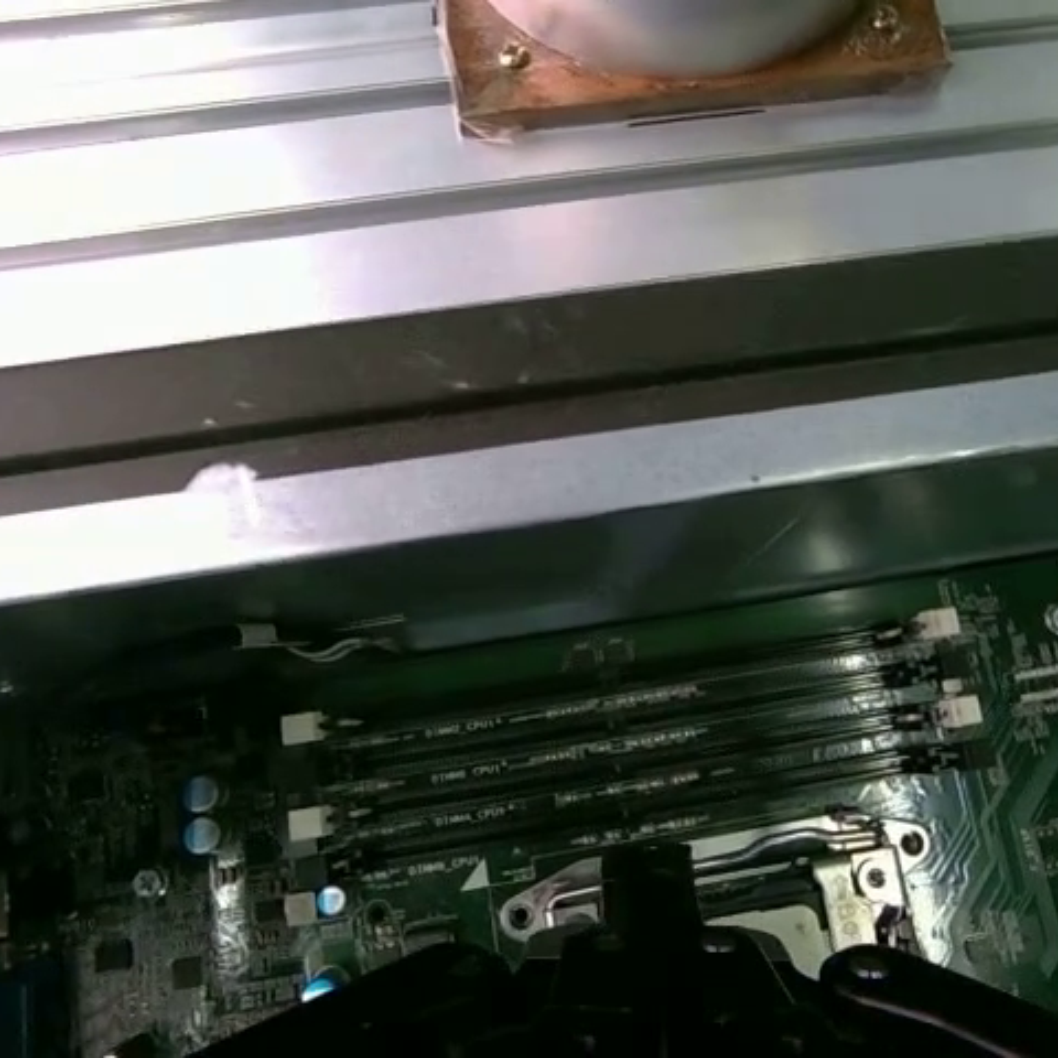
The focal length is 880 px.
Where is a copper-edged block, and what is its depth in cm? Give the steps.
Location: (688, 89)
Edges: (448, 70), (942, 70)
Span in pixels = 942 − 448 = 494 px
Actual span ≈ 15.7 cm
Distance = focal length × actual span ÷ span in pixels = 880 × 15.7 ÷ 494 = 28.0 cm
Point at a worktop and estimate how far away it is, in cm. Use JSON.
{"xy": [556, 243], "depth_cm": 26.3}
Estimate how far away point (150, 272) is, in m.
0.249
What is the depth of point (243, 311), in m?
0.246
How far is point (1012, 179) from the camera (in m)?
0.277
